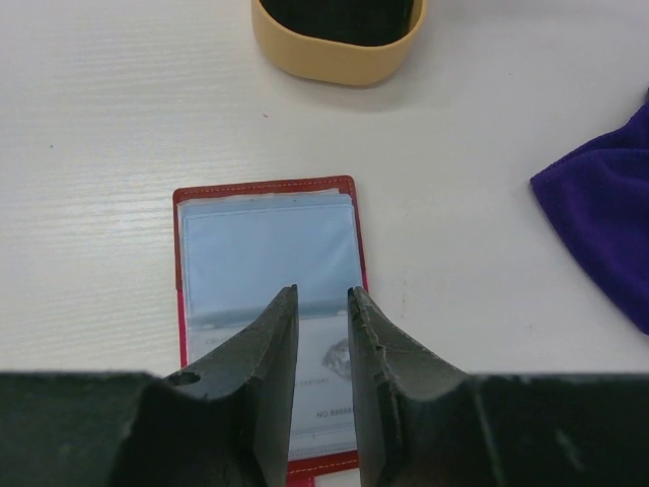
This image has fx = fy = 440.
[request] How far am I from the red card holder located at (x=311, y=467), measured at the fingertips? A rough figure will do. Reply in plain English.
[reply] Distance from the claw tips to the red card holder is estimated at 12cm.
